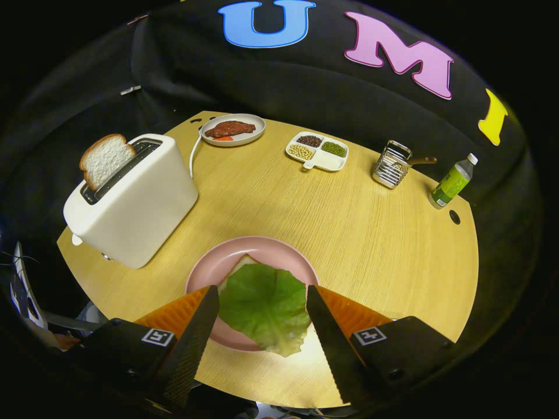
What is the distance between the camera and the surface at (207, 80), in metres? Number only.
0.547

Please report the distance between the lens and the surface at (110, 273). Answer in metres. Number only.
0.251

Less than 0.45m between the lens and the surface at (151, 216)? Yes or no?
Yes.

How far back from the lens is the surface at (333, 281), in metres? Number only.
0.291

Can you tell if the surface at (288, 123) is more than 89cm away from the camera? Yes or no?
No.

